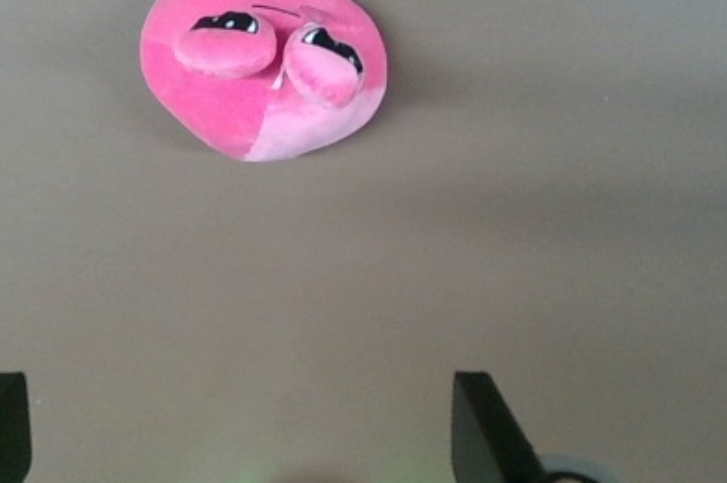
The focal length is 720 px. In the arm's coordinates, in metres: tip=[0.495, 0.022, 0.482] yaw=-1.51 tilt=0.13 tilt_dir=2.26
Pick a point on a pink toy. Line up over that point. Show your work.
Pink toy: pixel (264, 60)
Going straight down, the gripper lands at: (330, 143)
Offset right in the image ≈ -0.033 m
Offset up in the image ≈ 0.068 m
Image right, in the arm's axes = (cos(yaw), sin(yaw)) = (cos(-1.51), sin(-1.51)) = (0.061, -0.998)
Image up, in the arm's axes = (-sin(yaw), cos(yaw)) = (0.998, 0.061)
Move = offset right × image right + offset up × image up = -0.033 × (0.061, -0.998) + 0.068 × (0.998, 0.061) = (0.066, 0.037) m
Goal = tip + move = (0.495, 0.022) + (0.066, 0.037) = (0.561, 0.059) m
Length of the move = √(0.066² + 0.037²) = 0.076 m
Lined up already (within 0.02 m)? 0.076 ≥ 0.02, so no
